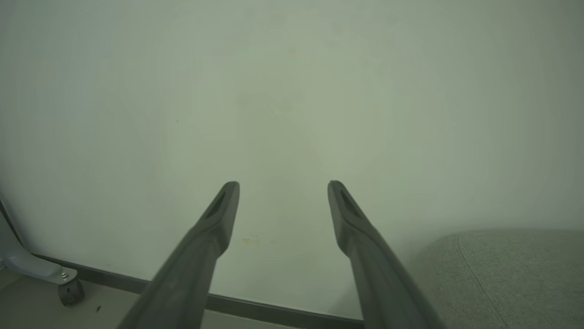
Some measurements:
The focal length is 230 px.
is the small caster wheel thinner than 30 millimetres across no
